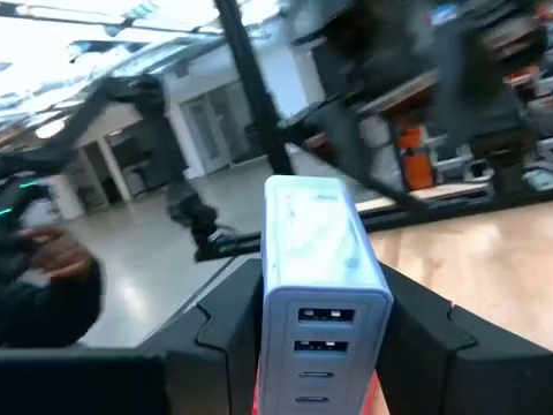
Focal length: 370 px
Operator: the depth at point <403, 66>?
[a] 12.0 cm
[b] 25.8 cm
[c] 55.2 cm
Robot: b
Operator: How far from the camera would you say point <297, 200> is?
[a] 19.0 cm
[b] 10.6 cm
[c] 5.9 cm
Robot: b
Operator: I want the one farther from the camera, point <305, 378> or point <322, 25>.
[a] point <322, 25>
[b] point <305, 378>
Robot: a
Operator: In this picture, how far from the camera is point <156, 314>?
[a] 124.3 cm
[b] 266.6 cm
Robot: b
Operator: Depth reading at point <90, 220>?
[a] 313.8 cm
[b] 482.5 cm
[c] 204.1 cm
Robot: b
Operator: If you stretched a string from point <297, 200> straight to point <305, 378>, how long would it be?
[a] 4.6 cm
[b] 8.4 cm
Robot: a
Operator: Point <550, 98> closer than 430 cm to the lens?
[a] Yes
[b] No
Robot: a
